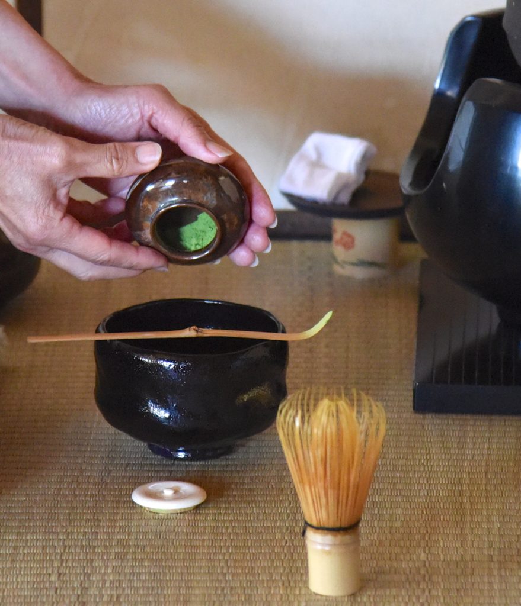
Whats the length of the bamboo tea scoop
[mm]
Estimated 173 mm.
I need the length of the bamboo whisk. [mm]
Around 104 mm long.
What is the longest dimension of the tea caddy lid? [mm]
About 43 mm, I think.
distance the tea caddy lid at (169, 496) and the bamboo whisk at (331, 476)
[mm]
Somewhere around 135 mm.
